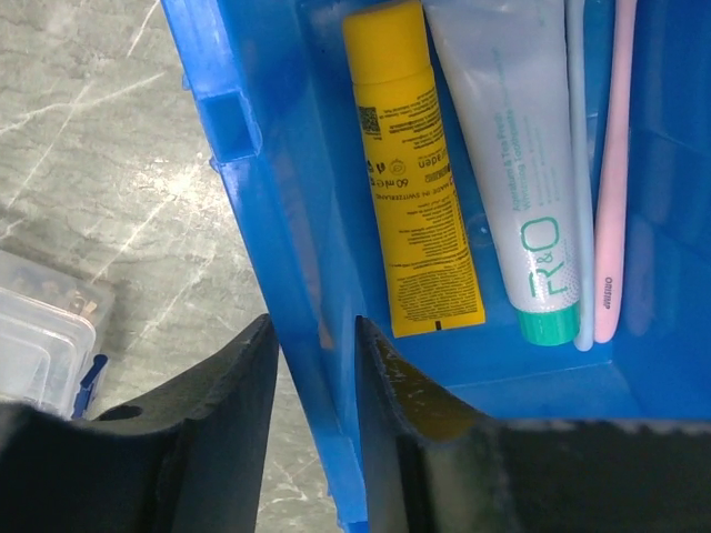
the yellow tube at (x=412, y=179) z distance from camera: 7in
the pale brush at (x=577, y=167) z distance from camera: 8in
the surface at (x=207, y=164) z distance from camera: 8in
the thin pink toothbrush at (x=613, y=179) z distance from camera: 8in
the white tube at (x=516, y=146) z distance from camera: 7in
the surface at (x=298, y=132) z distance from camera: 6in
